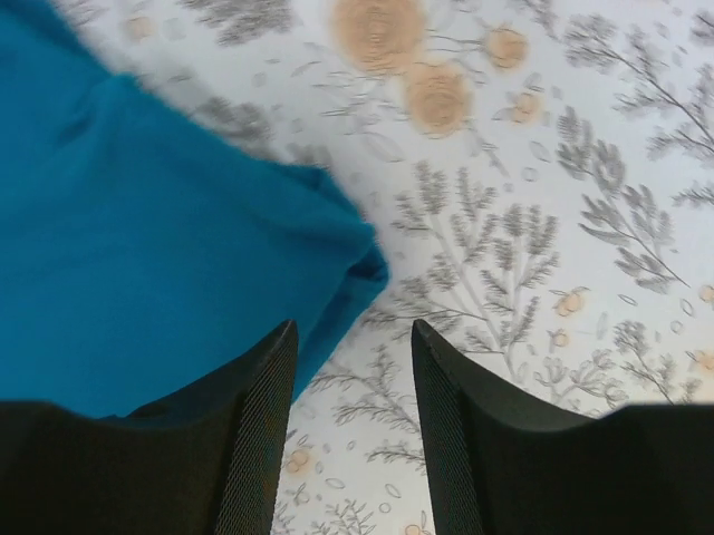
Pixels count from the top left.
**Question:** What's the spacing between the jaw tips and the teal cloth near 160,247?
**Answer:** 9.2 cm.

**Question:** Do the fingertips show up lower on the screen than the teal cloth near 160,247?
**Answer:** Yes.

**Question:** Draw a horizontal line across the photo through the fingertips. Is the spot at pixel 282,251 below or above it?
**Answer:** Above.

